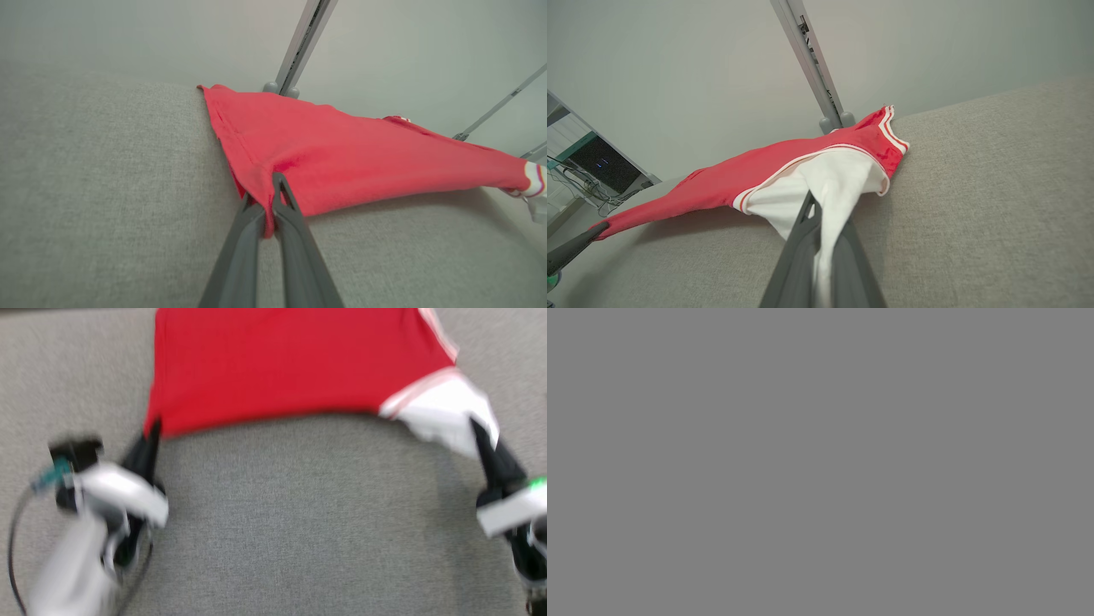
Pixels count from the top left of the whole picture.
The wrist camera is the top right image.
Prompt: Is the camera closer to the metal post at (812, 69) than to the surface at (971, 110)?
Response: Nope

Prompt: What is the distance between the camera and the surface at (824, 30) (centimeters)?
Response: The surface at (824, 30) sits about 49.6 centimeters away.

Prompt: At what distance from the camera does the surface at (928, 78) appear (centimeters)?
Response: Looks like 53.2 centimeters.

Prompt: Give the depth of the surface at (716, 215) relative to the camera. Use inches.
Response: 10.9 inches from the camera.

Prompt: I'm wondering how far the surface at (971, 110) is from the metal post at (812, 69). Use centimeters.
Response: Somewhere around 41.7 centimeters.

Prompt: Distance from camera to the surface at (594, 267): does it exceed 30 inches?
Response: Nope

